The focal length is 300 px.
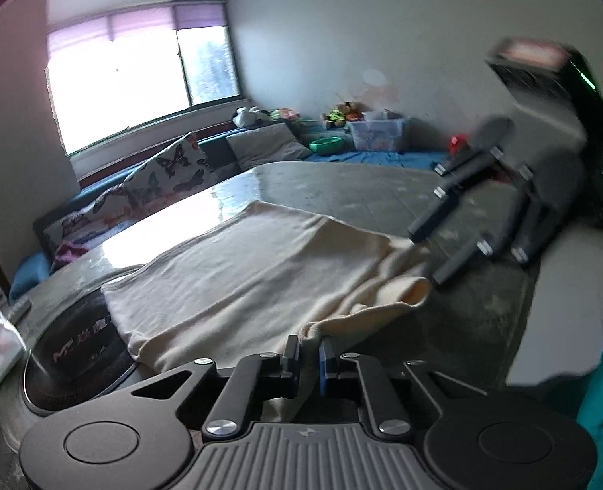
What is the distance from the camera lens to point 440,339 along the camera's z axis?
0.185m

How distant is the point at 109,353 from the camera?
238mm

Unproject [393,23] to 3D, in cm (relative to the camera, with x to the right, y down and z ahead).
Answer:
(68.7, -173.7, 174.0)

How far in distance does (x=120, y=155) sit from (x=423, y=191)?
8.762 feet

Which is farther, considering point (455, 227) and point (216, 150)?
point (216, 150)

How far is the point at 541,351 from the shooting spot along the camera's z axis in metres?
0.146

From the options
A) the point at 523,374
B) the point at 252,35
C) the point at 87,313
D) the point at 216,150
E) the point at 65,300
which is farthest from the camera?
the point at 252,35

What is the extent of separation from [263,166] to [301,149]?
1630 millimetres

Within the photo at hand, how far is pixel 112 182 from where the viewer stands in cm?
165.7

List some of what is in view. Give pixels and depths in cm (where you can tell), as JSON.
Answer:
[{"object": "teal sleeve", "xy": [602, 409]}, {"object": "cream garment", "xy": [243, 277]}, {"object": "grey quilted table", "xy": [466, 317], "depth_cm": 19.5}]

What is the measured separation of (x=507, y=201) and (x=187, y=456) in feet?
1.540

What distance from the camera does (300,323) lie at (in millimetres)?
200

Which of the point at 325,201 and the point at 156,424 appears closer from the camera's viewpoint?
the point at 156,424

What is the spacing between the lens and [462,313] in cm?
20.0

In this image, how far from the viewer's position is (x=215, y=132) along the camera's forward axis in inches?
101.51

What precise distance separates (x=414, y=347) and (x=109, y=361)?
0.890ft

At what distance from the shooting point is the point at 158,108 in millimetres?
2508

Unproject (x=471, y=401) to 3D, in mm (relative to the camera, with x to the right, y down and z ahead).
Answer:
(44, 40, 60)
